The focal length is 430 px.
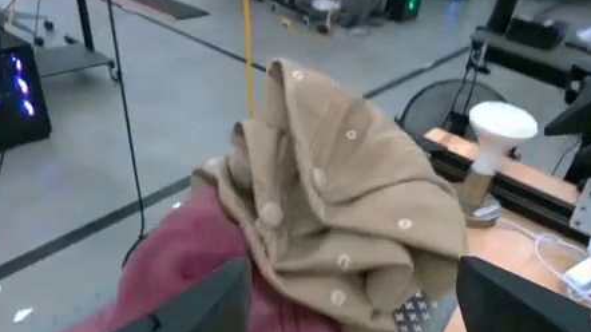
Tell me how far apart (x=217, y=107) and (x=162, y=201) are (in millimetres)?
1001

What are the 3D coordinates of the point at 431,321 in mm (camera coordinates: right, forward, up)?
(106, 327, -122)

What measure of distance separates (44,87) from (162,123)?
85.5 cm

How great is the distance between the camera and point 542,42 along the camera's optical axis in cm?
103.6

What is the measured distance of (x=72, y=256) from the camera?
5.321 ft

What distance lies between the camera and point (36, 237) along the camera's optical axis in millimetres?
1693

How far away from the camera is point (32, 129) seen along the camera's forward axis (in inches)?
89.01

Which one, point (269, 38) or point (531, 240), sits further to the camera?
point (269, 38)

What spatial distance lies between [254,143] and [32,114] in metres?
2.357

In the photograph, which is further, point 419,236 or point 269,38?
point 269,38

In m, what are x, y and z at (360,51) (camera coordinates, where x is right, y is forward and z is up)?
(0.607, 4.092, 1.060)

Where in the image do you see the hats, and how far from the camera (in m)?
(336, 205), 0.267 m

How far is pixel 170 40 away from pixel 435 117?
2.531 meters

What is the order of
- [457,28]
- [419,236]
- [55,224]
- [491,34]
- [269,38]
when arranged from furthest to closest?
[457,28]
[269,38]
[55,224]
[491,34]
[419,236]

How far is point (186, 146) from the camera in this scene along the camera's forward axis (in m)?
2.370

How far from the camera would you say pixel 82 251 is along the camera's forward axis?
1.653 m

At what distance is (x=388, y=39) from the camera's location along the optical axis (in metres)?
4.528

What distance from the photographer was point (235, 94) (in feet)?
9.882
